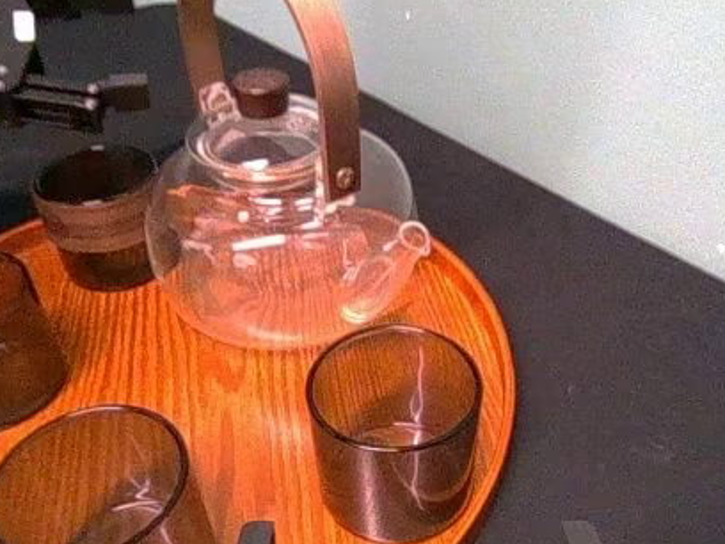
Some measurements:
From the camera, how far is the tray at pixel (235, 381)?
(1) 23.5 centimetres
(2) 51.1 centimetres
(3) 34.7 centimetres
(3) 34.7 centimetres
i need the depth for pixel (519, 511)
(1) 28.0 centimetres
(2) 13.3 centimetres
(3) 6.3 centimetres
(1) 28.0 centimetres
Measure how far pixel (198, 132) and the tray at pixel (235, 381) are from each other.
(1) 8.5 centimetres
(2) 12.5 centimetres
(2) 12.5 centimetres
How far do you reckon pixel (578, 32) is from pixel (519, 511)?
(1) 30.1 centimetres
(2) 53.5 centimetres
(3) 95.4 centimetres
(4) 16.9 centimetres
(1) 30.1 centimetres
